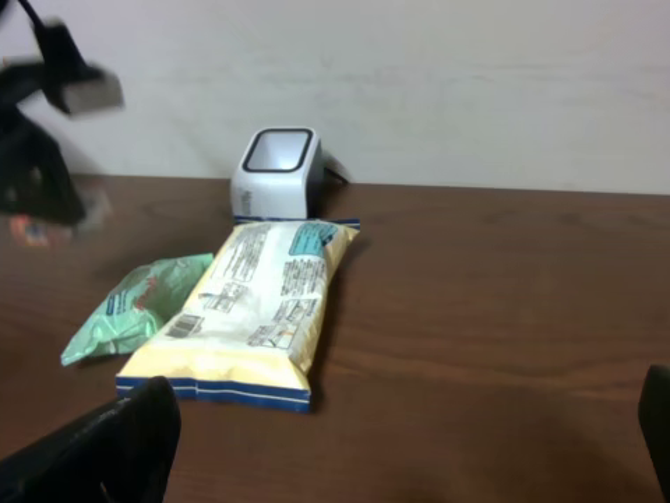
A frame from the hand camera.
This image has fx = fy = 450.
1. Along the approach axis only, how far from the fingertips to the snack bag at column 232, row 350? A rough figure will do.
I'd say 17 cm.
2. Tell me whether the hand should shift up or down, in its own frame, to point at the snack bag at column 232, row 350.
Move down.
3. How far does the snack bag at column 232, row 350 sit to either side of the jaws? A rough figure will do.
11 cm to the left, approximately.
